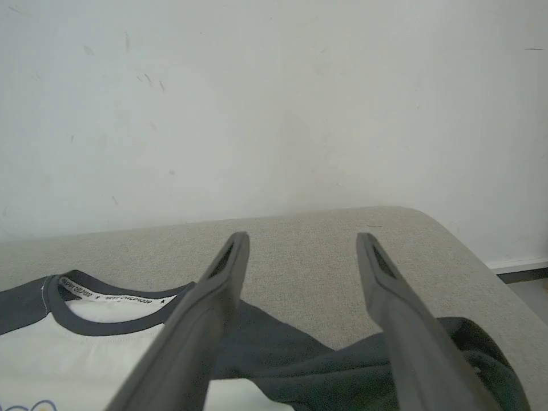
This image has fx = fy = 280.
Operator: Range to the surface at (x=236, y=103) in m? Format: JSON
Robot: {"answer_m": 0.486}
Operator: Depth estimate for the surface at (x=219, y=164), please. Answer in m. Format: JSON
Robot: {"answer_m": 0.543}
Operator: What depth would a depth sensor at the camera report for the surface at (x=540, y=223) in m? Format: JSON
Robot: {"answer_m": 0.599}
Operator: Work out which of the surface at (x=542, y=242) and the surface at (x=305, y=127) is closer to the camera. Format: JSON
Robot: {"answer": "surface at (x=305, y=127)"}
